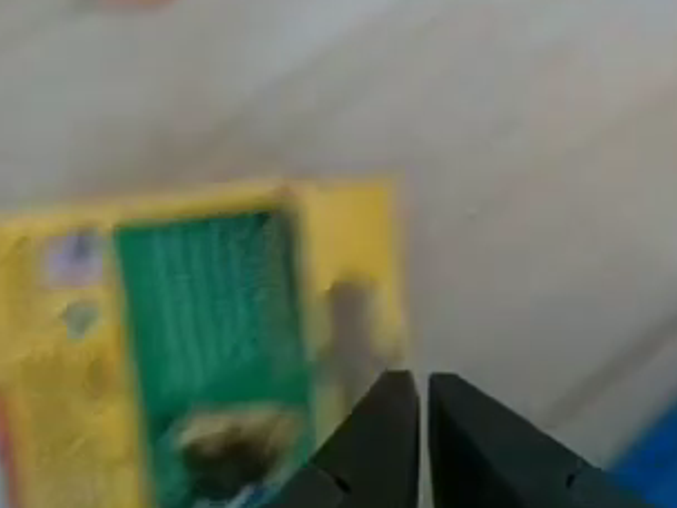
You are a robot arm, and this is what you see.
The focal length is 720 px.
**Say the depth of the spot at column 157, row 310. Give it in metres. Format: JSON**
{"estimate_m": 0.13}

**What's the depth of the spot at column 308, row 348 in this frame? Give it in metres. Format: JSON**
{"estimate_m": 0.13}

**So how far away from us is the spot at column 223, row 268 in this picture? Give it in metres. Format: JSON**
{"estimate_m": 0.13}

**How far is the spot at column 30, row 163 from me, looking through this camera? Give it in metres. Format: JSON**
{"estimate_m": 0.13}

**From the camera, how far is the spot at column 390, row 215? Give it in metres. Format: JSON**
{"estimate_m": 0.13}

**I'd like the distance from the camera to the spot at column 286, row 119. Give it in metres. Format: JSON**
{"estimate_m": 0.14}

